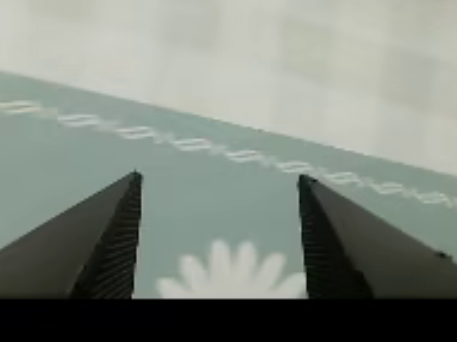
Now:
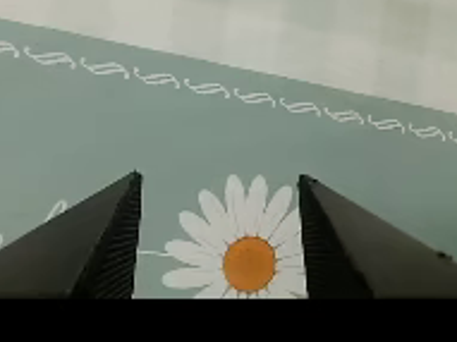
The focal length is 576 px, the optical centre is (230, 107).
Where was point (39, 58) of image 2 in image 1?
[6, 107]
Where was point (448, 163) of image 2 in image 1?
[453, 233]
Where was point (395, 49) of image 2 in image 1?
[401, 105]
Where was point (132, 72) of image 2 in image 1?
[107, 125]
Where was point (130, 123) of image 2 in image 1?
[102, 181]
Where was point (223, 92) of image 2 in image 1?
[209, 148]
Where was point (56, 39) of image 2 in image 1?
[24, 86]
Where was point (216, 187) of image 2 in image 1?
[195, 254]
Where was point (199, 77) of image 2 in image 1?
[182, 132]
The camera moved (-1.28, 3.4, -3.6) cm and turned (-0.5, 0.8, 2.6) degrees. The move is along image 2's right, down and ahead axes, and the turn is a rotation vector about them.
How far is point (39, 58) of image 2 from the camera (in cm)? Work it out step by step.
Same point in image 1: (6, 107)
Lens distortion: small
Without the rotation = (6, 107) rotated by (0.5, -0.8, -2.6) degrees = (-3, 112)
Parallax in y = 112 - 58 = 54 px
Pixels from centre = 112 - 107 = 5 px
Depth = (focal length * move down - pixels from centre * move ahead) / parallax = (576 * 3.4 - 5 * (-3.6)) / 54 = (1958.4 - (-18)) / 54 = 1976.4 / 54 = 36.6 cm
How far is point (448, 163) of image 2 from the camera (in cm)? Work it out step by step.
Same point in image 1: (453, 233)
Lens distortion: small
Without the rotation = (453, 233) rotated by (0.5, -0.8, -2.6) degrees = (449, 217)
Parallax in y = 217 - 163 = 54 px
Pixels from centre = 217 - 107 = 110 px
Depth = (focal length * move down - pixels from centre * move ahead) / parallax = (576 * 3.4 - 110 * (-3.6)) / 54 = (1958.4 - (-396)) / 54 = 2354.4 / 54 = 43.6 cm
